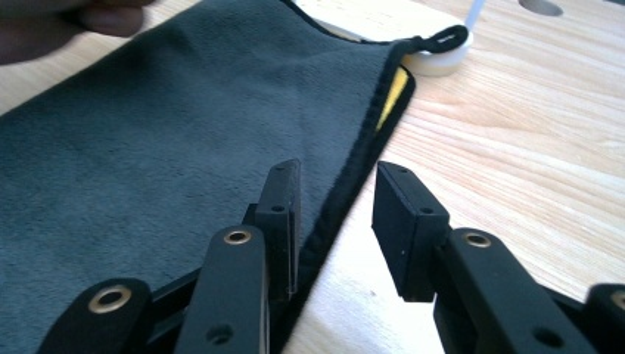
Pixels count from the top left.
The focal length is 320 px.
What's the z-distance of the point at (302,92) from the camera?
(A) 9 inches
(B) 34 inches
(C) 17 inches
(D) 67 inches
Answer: (A)
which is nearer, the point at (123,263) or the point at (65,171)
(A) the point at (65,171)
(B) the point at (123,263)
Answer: (B)
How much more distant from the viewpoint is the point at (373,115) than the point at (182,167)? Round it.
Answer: 1 inch
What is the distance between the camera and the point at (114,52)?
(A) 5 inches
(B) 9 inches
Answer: (B)
